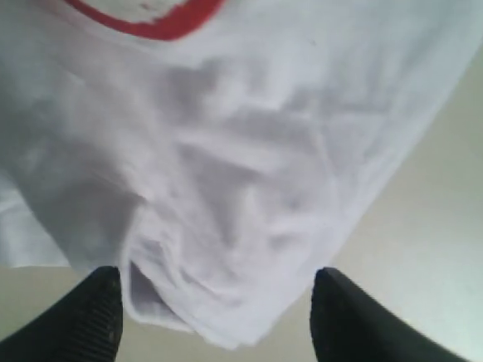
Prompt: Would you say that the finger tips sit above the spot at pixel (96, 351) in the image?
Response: yes

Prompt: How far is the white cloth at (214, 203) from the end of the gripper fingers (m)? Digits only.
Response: 0.08

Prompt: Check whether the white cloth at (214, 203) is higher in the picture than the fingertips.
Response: yes

